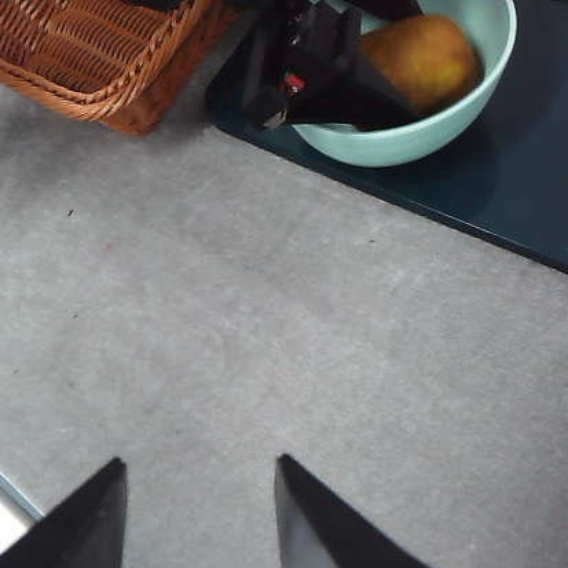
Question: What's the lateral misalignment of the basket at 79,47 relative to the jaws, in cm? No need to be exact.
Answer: left by 9 cm

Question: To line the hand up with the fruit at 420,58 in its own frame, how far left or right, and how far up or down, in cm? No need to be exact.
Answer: right by 11 cm, up by 9 cm

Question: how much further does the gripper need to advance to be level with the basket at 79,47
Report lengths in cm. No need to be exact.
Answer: approx. 40 cm

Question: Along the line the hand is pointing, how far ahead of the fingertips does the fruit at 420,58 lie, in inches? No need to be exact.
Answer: approx. 9 in

